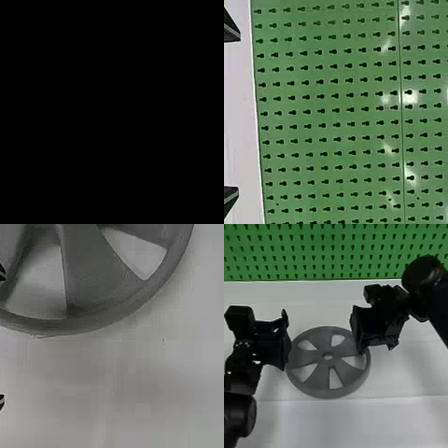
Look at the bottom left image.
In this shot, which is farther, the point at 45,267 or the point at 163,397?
the point at 163,397

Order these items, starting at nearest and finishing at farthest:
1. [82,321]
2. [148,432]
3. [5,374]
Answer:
[82,321] → [5,374] → [148,432]

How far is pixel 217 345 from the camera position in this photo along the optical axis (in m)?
0.273

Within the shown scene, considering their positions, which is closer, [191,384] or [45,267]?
[45,267]

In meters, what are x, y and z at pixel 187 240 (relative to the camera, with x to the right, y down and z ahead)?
(0.079, -0.100, 0.217)

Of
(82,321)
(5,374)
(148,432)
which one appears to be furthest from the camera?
(148,432)

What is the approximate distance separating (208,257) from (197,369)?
148 millimetres

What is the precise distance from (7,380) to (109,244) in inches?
7.62

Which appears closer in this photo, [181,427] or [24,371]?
[24,371]

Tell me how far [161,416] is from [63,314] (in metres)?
0.176

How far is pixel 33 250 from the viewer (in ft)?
0.737

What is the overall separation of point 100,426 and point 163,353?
120 millimetres

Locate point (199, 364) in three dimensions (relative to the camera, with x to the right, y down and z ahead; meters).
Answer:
(0.112, 0.037, 0.268)

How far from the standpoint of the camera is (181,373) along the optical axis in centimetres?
26.4

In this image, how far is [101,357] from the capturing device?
244 mm

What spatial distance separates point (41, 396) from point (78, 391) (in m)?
0.043

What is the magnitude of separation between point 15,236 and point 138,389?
22.3cm

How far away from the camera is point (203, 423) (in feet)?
0.891

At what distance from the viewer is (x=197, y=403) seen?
26.9cm

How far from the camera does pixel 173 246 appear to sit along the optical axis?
0.722 feet

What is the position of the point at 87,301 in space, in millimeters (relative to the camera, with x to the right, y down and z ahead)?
(-28, -39, 223)

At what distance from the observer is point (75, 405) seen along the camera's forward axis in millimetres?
238

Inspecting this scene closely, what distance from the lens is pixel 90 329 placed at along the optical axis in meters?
0.203
